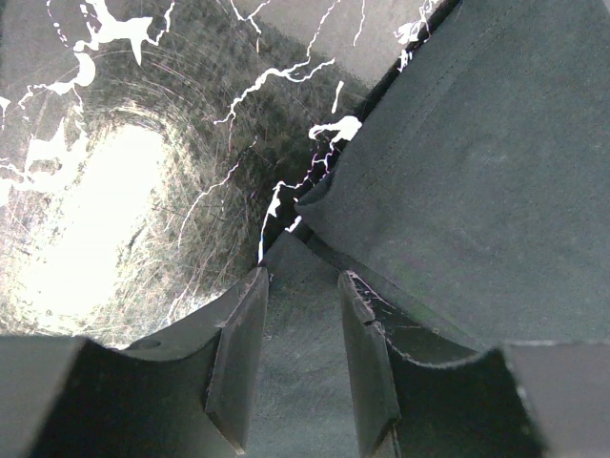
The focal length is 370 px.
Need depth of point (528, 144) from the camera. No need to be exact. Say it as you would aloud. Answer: fifteen centimetres
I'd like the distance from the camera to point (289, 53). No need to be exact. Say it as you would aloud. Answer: thirteen centimetres
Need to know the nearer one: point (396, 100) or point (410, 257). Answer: point (396, 100)
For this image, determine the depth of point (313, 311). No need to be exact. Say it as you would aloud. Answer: sixteen centimetres
